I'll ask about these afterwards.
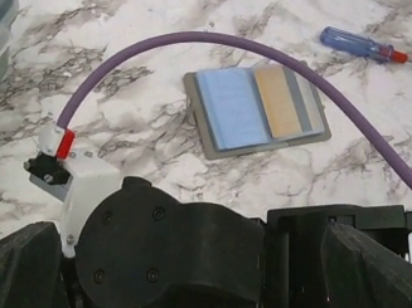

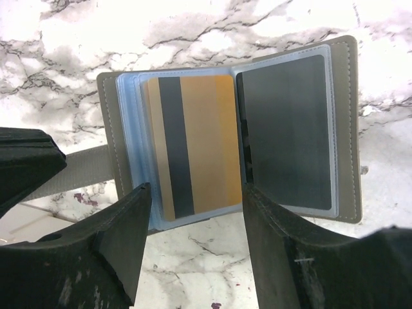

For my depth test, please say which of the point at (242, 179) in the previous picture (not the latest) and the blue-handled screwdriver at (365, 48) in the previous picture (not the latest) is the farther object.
blue-handled screwdriver at (365, 48) in the previous picture (not the latest)
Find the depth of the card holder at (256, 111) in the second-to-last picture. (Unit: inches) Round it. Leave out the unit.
22
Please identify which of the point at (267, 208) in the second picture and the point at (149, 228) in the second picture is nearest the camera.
point at (267, 208) in the second picture
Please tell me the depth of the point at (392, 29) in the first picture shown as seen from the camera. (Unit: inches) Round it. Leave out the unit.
27
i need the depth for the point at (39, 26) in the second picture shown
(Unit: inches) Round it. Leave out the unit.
8
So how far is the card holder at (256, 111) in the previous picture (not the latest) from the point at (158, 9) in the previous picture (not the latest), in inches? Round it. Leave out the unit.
7
